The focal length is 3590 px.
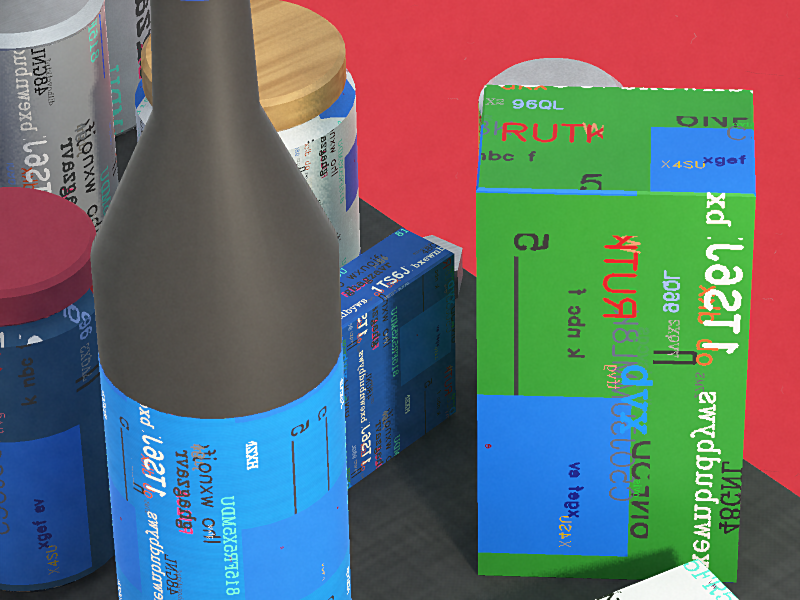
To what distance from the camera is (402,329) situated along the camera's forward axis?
1.282 meters

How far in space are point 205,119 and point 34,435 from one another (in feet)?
0.642

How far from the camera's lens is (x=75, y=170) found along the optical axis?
1.360 meters

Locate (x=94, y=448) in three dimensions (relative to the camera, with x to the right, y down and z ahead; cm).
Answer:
(-10.4, 5.1, 122.6)

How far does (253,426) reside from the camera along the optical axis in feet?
3.584

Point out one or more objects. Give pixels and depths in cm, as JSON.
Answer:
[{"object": "box", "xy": [612, 328], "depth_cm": 118.9}]

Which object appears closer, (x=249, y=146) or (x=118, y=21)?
(x=249, y=146)

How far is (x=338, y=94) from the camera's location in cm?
130.5

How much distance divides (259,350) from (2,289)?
0.133m

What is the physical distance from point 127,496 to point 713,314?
205mm

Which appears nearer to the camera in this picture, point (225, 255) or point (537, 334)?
point (225, 255)

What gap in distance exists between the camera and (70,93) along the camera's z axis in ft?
4.397

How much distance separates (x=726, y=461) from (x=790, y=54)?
197.1 cm

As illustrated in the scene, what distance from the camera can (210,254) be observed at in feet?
3.485

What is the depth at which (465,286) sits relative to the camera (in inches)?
54.94

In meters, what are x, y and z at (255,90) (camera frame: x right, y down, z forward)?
(-0.043, -0.062, 1.059)

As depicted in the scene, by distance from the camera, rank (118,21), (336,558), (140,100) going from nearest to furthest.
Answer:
(336,558)
(140,100)
(118,21)

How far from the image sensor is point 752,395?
276.6cm
